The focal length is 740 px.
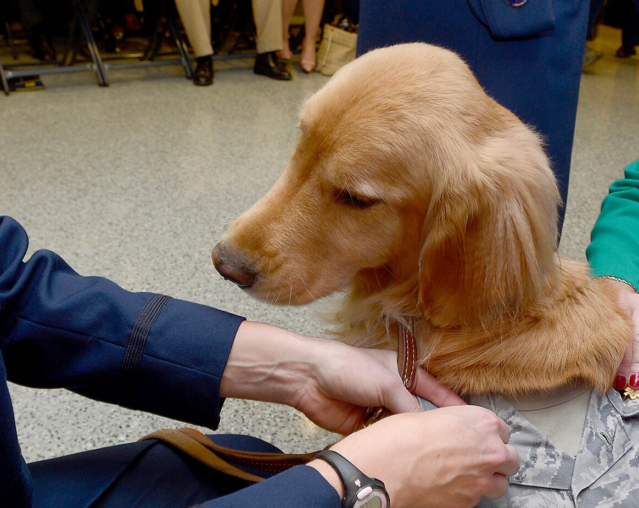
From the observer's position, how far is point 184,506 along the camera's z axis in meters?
1.05

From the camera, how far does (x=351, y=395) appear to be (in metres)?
1.03

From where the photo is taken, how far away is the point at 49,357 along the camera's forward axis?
1059mm

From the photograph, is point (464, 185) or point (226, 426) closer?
point (464, 185)

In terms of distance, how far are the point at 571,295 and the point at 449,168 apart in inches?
9.9

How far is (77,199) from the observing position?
9.94ft

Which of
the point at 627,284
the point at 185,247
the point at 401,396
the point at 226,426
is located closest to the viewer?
the point at 401,396

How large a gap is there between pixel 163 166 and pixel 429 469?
2806mm

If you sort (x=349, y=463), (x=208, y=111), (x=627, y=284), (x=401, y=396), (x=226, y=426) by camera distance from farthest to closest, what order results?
(x=208, y=111)
(x=226, y=426)
(x=627, y=284)
(x=401, y=396)
(x=349, y=463)

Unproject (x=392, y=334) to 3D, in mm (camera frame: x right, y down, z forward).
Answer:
(107, 118, 1078)

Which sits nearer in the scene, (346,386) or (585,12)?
(346,386)

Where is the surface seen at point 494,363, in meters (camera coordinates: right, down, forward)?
(0.23, 0.14, 0.96)

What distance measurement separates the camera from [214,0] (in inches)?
272

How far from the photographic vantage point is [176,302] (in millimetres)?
1089

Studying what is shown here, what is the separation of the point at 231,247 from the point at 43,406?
1.00 meters

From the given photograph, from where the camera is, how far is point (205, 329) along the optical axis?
107 cm

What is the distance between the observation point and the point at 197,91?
4.89 meters

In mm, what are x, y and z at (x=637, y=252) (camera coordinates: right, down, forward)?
(559, -3, 1288)

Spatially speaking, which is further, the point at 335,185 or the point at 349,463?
the point at 335,185

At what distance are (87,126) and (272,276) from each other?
126 inches

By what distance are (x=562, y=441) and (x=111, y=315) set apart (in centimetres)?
63

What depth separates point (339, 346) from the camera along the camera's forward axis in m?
1.06

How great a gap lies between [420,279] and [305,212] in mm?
201
